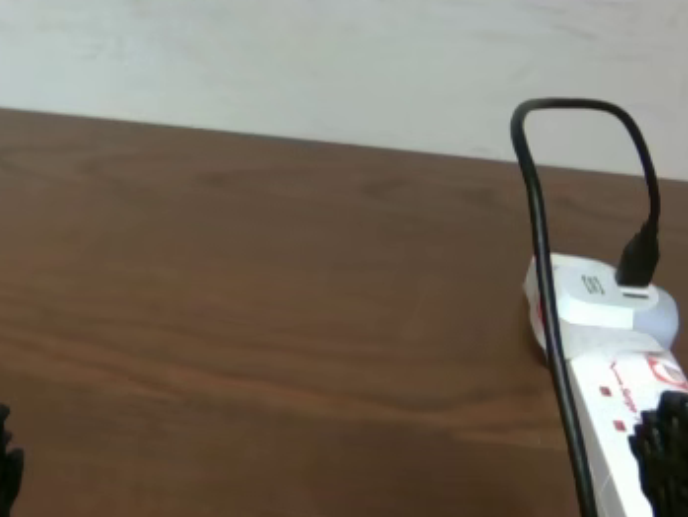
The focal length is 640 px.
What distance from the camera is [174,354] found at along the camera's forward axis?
345mm

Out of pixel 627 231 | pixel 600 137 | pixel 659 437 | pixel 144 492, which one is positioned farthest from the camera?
pixel 600 137

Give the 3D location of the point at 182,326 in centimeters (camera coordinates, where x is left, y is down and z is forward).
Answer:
(9.3, 3.9, 36.6)

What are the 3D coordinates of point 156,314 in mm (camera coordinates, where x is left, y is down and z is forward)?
(110, 33, 373)

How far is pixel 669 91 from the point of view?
0.570m

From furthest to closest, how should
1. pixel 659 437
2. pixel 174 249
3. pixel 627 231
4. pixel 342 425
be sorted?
1. pixel 627 231
2. pixel 174 249
3. pixel 342 425
4. pixel 659 437

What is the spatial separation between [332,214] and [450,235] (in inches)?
3.56

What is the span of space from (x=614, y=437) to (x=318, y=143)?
0.392 m

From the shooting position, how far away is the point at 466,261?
44.8cm

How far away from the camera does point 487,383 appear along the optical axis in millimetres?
347

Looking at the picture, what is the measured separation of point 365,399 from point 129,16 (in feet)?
1.391

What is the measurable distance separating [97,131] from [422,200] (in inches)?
12.37

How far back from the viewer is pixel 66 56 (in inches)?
22.97

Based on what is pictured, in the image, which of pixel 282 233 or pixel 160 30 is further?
pixel 160 30

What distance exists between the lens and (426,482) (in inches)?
11.46

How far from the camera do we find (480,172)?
1.892 feet

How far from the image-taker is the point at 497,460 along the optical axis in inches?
12.03

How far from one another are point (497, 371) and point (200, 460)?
0.165m

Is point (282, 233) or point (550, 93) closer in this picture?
point (282, 233)

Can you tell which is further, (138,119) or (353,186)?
(138,119)

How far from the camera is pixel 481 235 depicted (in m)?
0.479

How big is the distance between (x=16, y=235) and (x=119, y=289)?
0.334 ft

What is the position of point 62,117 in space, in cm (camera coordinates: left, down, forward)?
(27.9, -13.9, 61.2)
